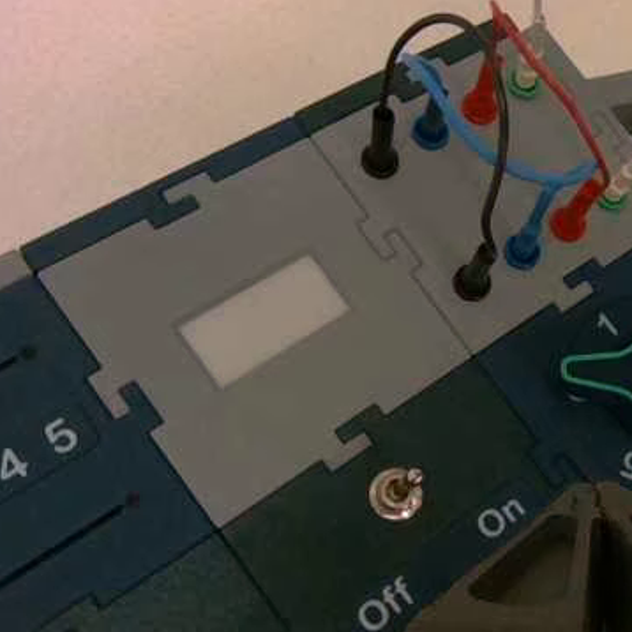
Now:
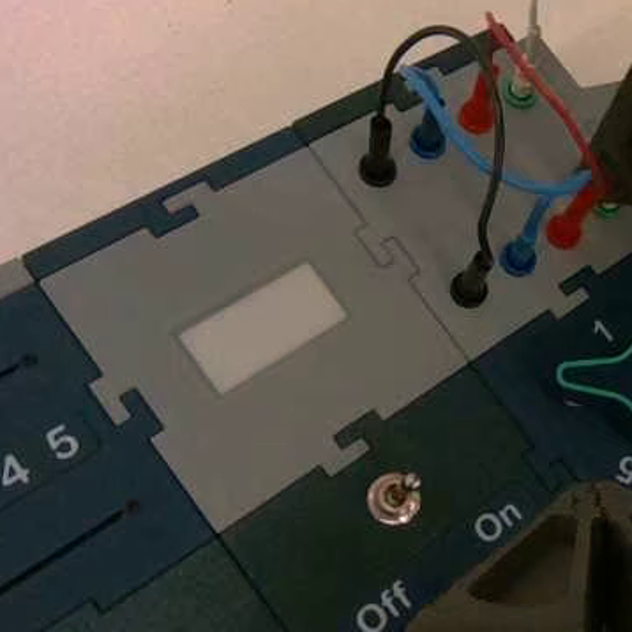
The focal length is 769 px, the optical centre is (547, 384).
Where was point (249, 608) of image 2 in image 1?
[250, 603]
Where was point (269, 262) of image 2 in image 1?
[270, 254]
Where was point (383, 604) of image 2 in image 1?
[385, 600]
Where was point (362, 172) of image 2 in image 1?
[364, 163]
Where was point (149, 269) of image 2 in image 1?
[148, 261]
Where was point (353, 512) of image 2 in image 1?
[355, 508]
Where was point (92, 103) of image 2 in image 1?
[92, 93]
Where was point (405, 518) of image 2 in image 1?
[407, 513]
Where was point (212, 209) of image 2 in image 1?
[213, 200]
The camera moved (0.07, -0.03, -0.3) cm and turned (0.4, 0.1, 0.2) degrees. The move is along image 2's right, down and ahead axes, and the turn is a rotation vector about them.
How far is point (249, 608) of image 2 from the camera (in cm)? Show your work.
Same point in image 1: (250, 603)
Lens distortion: small
Corrected for the turn = (250, 603) rotated by (-0.4, -0.1, -0.2) degrees = (249, 610)
Disparity in y = 610 − 608 = 2 px, too small to triangulate
Depth by eye ≈ 23.0 cm
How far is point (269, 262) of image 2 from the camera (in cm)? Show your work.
Same point in image 1: (270, 254)
Lens distortion: small
Corrected for the turn = (270, 254) rotated by (-0.4, -0.1, -0.2) degrees = (268, 260)
Disparity in y = 260 − 262 = -2 px, too small to triangulate
Depth by eye ≈ 26.0 cm
